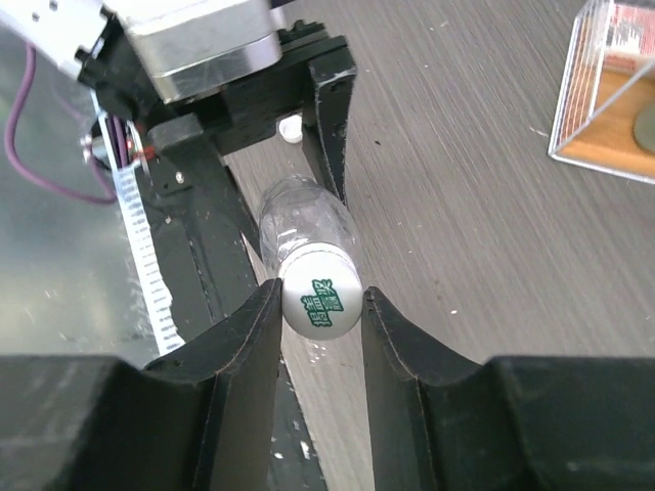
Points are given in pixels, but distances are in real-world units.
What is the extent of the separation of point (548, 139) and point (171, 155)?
450 millimetres

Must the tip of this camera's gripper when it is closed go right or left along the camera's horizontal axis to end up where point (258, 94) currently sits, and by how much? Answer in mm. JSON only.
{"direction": "left", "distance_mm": 31}

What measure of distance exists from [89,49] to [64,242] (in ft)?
0.772

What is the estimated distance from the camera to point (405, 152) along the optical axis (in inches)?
18.74

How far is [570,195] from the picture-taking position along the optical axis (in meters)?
0.453

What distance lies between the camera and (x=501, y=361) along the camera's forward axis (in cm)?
3.7

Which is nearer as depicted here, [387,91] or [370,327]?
[370,327]

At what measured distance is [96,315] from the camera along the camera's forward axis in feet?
1.485

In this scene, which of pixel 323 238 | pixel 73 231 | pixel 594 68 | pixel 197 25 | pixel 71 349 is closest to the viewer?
pixel 197 25

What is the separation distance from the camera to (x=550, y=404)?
0.102 ft

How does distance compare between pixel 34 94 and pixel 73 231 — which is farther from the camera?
pixel 34 94

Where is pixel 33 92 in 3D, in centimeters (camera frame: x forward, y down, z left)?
(52.6, -20.2, 39.3)

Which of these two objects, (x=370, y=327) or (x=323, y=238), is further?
(x=323, y=238)

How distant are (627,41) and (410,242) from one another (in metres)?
0.334

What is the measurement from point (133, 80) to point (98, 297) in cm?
24.5

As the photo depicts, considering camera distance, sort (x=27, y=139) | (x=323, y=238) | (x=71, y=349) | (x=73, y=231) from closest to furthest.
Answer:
(x=323, y=238) → (x=71, y=349) → (x=73, y=231) → (x=27, y=139)

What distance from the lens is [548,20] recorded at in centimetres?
50.5

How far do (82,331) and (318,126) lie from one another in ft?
1.316

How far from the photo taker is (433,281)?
0.441m

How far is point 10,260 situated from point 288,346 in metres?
0.351

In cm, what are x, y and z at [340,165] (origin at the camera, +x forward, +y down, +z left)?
(22.8, -4.5, -0.6)

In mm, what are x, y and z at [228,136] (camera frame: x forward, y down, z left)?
(224, -61, 56)

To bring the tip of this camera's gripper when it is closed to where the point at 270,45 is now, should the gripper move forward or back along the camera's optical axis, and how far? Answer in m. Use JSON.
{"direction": "back", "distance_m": 0.023}

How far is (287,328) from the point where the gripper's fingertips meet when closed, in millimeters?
303

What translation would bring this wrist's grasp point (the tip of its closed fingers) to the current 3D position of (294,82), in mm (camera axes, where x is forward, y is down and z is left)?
(42, -96, 14)

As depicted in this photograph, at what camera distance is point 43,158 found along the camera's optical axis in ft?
1.652

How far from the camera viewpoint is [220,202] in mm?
215
